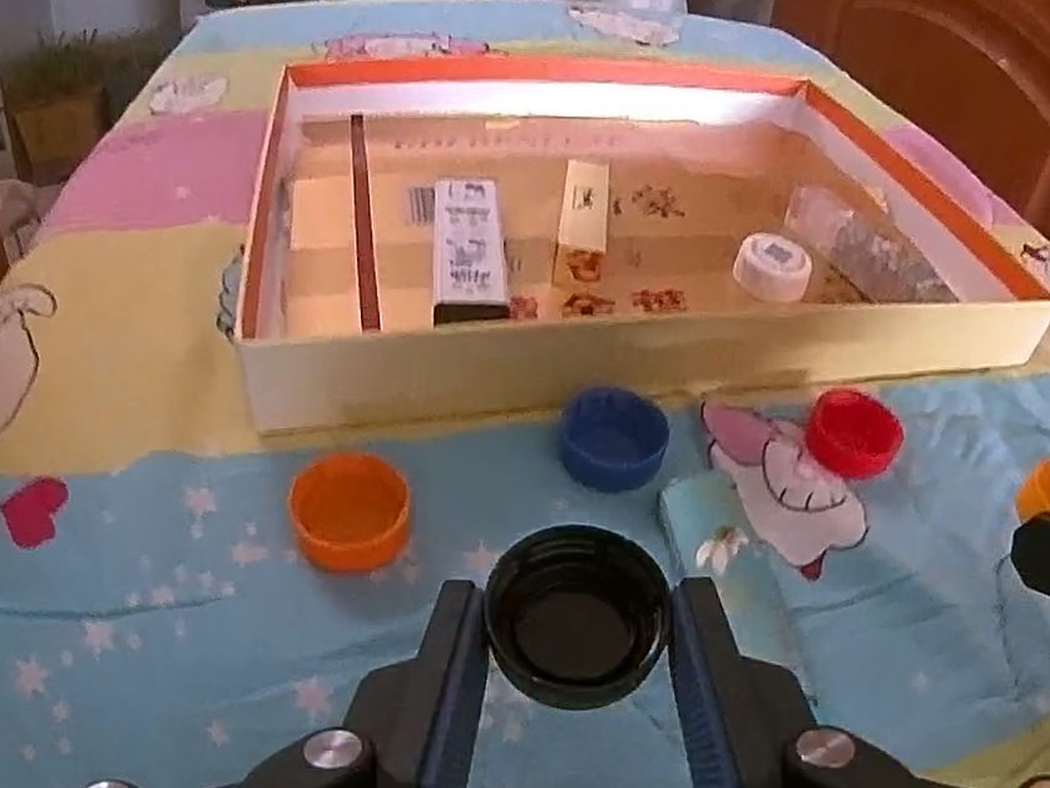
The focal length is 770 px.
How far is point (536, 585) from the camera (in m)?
0.124
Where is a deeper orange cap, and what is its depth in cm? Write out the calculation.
Location: (347, 510)
Edges: (288, 513), (410, 513)
Span in pixels = 410 − 288 = 122 px
Physical span ≈ 3.1 cm
Distance from the camera = focal length × physical span ÷ span in pixels = 770 × 3.1 ÷ 122 = 19.6 cm
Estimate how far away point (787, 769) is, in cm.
7.3
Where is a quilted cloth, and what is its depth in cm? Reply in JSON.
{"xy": [150, 632], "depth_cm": 15.5}
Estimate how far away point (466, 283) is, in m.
0.249
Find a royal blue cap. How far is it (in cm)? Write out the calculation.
Location: (612, 435)
Edges: (557, 423), (664, 458)
Span in pixels = √((664 − 557)² + (458 − 423)²) = 113 px
Physical span ≈ 3.1 cm
Distance from the camera = focal length × physical span ÷ span in pixels = 770 × 3.1 ÷ 113 = 21.1 cm
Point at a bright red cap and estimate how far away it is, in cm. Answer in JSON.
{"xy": [856, 431], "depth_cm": 23.6}
